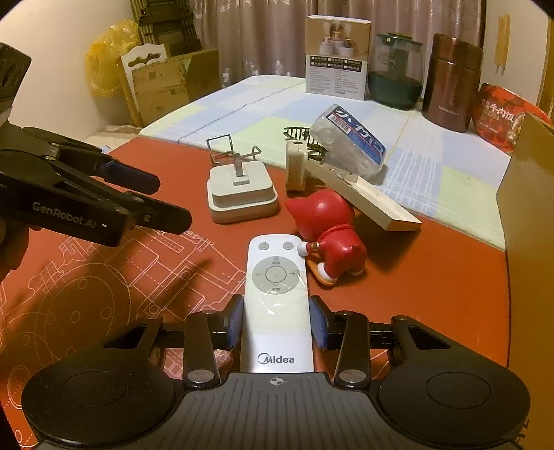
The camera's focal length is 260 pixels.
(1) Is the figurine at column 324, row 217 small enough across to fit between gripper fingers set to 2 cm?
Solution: no
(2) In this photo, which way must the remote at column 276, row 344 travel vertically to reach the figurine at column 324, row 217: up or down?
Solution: up
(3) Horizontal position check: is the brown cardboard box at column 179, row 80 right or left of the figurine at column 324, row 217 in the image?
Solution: left
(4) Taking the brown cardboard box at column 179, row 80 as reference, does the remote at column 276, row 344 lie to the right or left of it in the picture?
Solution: right
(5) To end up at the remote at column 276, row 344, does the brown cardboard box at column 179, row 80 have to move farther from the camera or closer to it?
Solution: closer
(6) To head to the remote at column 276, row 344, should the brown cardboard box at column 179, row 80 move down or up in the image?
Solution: down
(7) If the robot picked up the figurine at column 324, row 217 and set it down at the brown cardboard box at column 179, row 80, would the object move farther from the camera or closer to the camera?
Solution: farther
